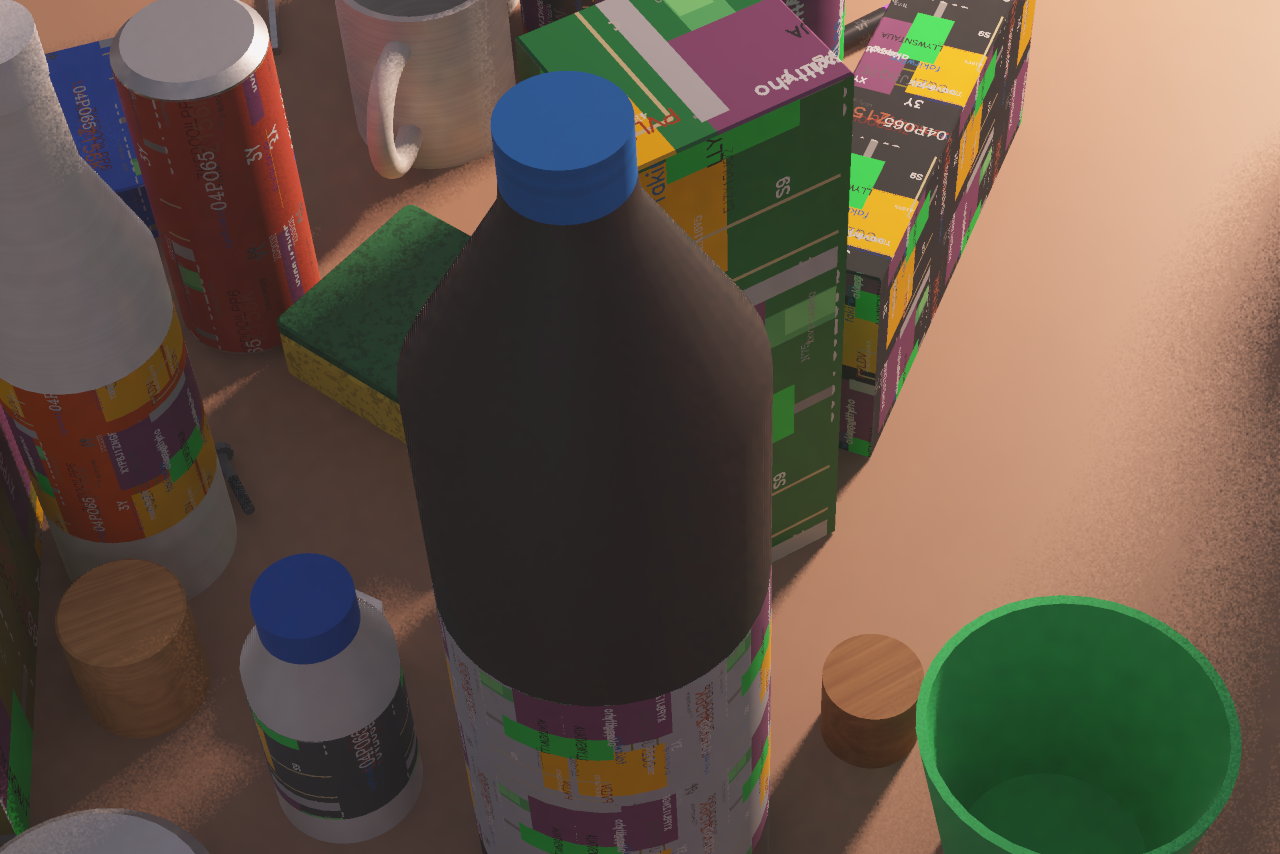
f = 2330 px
The estimated distance from the point at (x=614, y=545) to the can seen at (x=217, y=166) is 31.4 cm.
The segment joining the bottle seen at (x=596, y=500) and the box seen at (x=920, y=180) has a length of 29.7 cm.
Comparing the point at (x=573, y=741) and the bolt seen at (x=232, y=476), the more distant object is the bolt seen at (x=232, y=476).
The box seen at (x=920, y=180) appears at a camera distance of 77.5 cm.
The distance from the point at (x=573, y=741) to the bolt seen at (x=232, y=476) is 26.7 cm.
Straight-line distance, the point at (x=922, y=840) to the point at (x=1038, y=289): 23.8 cm.
